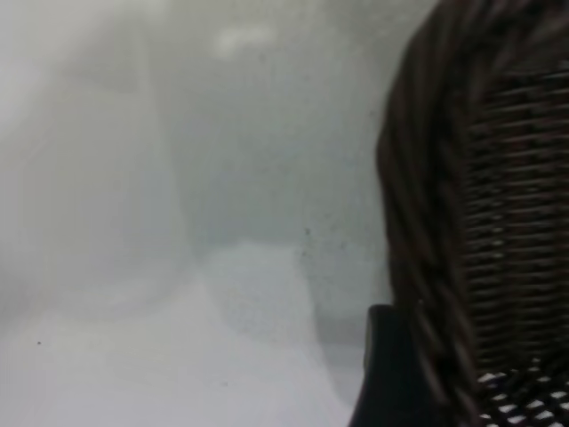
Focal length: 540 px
- pixel [8, 41] distance from lens: 181 mm
- lens-to-pixel [491, 334] distance: 237 mm
- pixel [198, 246] distance to camera: 219 mm
